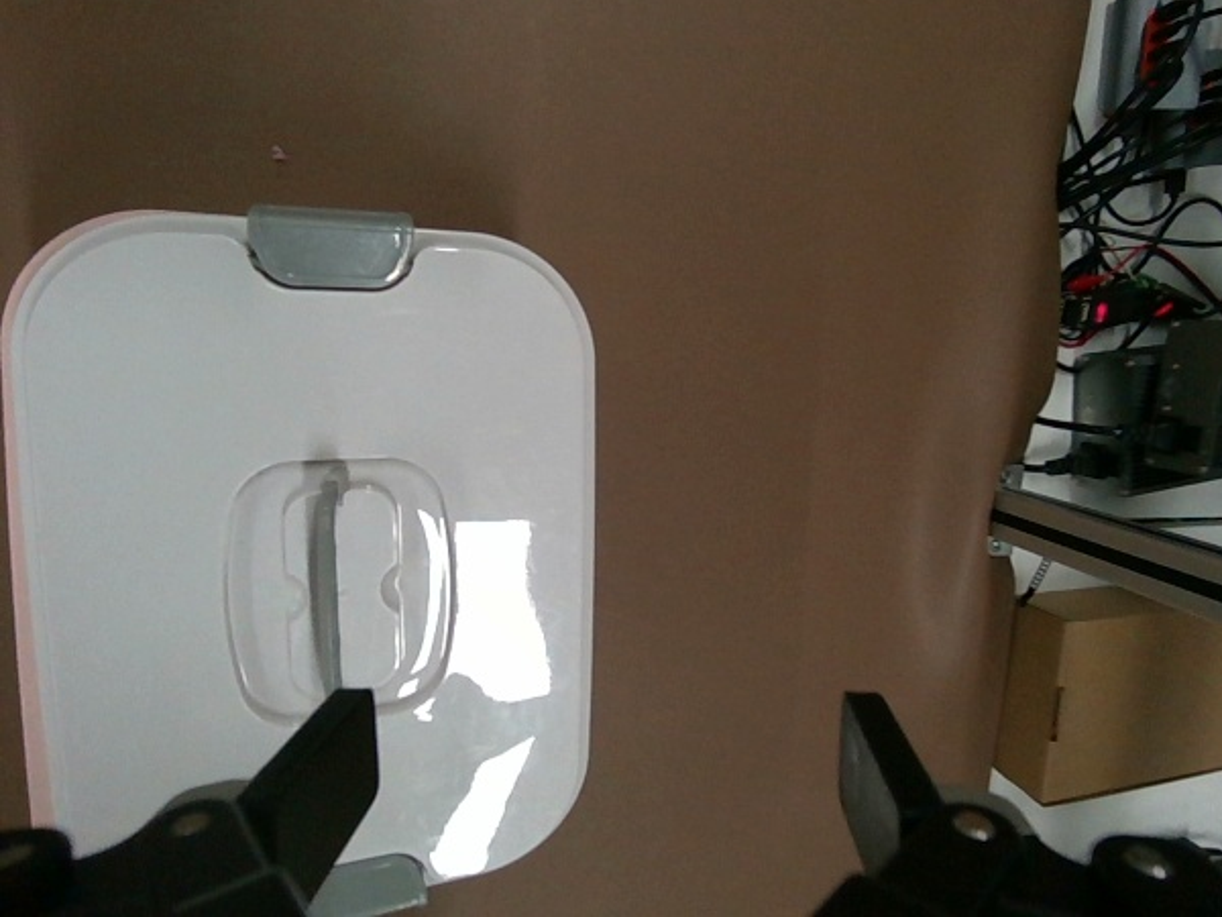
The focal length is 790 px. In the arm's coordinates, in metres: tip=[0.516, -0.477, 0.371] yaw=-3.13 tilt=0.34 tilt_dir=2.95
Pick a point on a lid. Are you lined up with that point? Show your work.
Lid: at (300, 469)
Going straight down, the gripper lands at: (482, 504)
Gap right in the picture ≈ -0.077 m
Gap up in the picture ≈ 0.024 m
Picture right, in the arm's axes = (cos(yaw), sin(yaw)) = (cos(-3.13), sin(-3.13)) = (-1.000, -0.012)
Picture up, in the arm's axes = (-sin(yaw), cos(yaw)) = (0.012, -1.000)
Move = gap right × picture right + gap up × picture up = -0.077 × (-1.000, -0.012) + 0.024 × (0.012, -1.000) = (0.077, -0.023) m
Target = tip + move = (0.516, -0.477) + (0.077, -0.023) = (0.593, -0.500) m
Distance to move = √(0.077² + (-0.023)²) = 0.080 m
Lined up (within 0.02 m)? 0.080 ≥ 0.02, so no
